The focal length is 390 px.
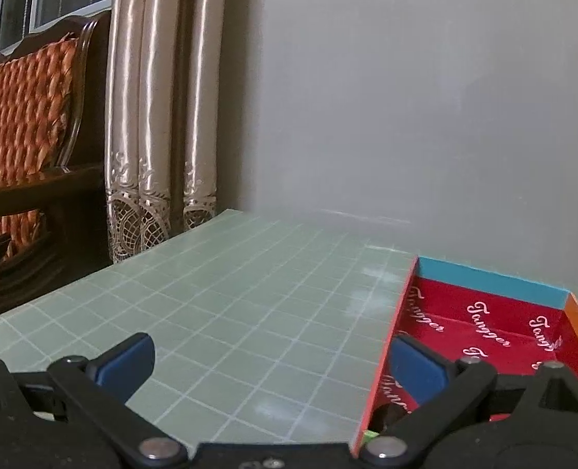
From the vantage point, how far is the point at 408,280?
0.982ft

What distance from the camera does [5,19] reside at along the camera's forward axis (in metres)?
1.18

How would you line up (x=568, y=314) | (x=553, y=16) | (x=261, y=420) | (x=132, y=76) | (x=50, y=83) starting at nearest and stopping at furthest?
(x=261, y=420)
(x=568, y=314)
(x=553, y=16)
(x=132, y=76)
(x=50, y=83)

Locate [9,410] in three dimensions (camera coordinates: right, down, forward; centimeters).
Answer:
(-5.8, 3.6, 5.8)

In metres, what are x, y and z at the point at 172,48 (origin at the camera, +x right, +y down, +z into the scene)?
(-0.184, -0.300, 0.548)

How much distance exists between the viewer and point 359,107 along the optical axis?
0.58 m

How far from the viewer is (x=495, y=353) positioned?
0.30 metres

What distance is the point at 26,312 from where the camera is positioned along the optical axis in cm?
29.1

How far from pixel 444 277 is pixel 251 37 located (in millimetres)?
522

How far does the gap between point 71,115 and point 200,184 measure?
0.31 meters

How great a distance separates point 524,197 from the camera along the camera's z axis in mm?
499

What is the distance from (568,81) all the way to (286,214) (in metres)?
0.53

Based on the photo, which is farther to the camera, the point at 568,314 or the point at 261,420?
the point at 568,314

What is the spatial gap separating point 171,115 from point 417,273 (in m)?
0.45

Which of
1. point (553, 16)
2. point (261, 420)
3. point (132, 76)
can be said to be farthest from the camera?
point (132, 76)

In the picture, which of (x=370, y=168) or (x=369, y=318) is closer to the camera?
(x=369, y=318)

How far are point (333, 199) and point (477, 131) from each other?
259 millimetres

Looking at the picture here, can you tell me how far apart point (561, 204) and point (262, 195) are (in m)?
0.50

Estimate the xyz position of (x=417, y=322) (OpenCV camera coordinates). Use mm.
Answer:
(121, 82, 342)

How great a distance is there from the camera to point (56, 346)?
258 millimetres

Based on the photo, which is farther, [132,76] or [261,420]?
[132,76]

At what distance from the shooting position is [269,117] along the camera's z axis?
645mm

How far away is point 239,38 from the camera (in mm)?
629
